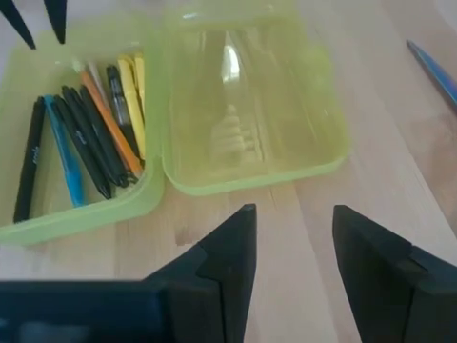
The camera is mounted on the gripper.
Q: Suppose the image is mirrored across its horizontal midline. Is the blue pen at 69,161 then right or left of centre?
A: left
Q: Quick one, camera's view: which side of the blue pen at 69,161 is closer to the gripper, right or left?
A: right
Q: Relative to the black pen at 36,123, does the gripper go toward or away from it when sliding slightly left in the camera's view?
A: toward
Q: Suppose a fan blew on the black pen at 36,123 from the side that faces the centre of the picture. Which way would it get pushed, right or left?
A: left
